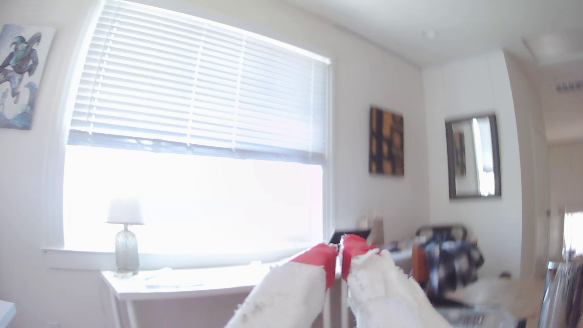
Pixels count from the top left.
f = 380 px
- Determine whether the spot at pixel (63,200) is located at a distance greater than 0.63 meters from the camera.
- yes
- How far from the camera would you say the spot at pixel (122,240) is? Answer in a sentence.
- It's 1.50 meters away.
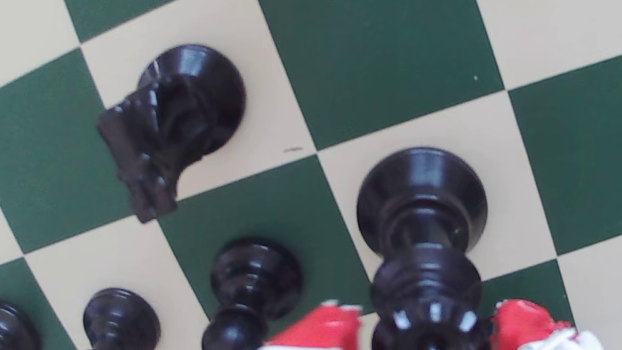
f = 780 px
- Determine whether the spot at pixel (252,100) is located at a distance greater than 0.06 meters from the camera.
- yes
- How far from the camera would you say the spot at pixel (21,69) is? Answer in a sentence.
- It's 0.14 meters away.
